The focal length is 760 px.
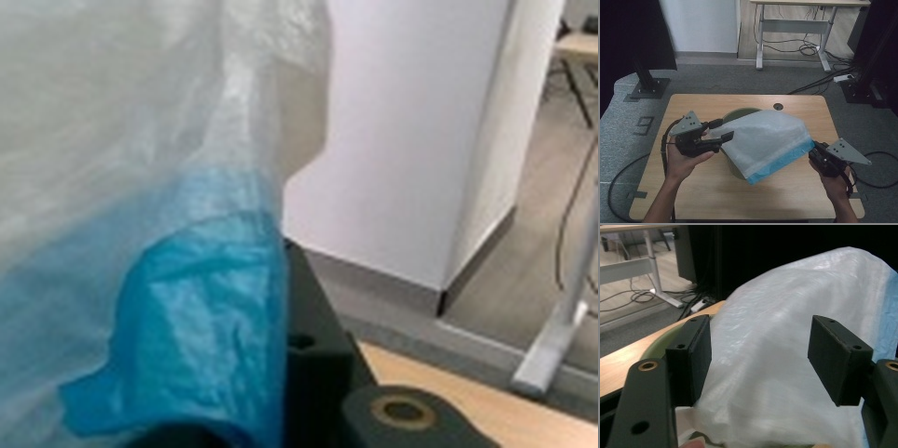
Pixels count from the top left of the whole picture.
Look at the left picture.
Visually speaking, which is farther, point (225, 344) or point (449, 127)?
point (449, 127)

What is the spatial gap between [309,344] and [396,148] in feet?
6.132

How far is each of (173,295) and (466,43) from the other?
1812mm

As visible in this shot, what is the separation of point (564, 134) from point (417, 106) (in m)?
2.106

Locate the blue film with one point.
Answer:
[190,299]

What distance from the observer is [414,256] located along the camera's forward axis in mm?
2009

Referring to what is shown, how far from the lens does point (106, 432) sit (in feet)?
0.221

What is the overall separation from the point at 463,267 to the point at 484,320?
0.537 ft

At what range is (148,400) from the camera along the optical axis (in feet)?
0.225

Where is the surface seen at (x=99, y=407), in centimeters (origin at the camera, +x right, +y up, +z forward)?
(-1.9, -1.7, 6.9)

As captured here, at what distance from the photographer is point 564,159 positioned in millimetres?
3374

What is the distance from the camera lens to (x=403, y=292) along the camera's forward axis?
2.014 m

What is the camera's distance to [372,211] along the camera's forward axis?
6.554ft

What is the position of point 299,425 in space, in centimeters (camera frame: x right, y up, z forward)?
(0.0, -2.1, 7.9)

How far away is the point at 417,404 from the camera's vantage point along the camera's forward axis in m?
0.075

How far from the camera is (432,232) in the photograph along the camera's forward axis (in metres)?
1.971

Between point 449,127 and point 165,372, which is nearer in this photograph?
point 165,372
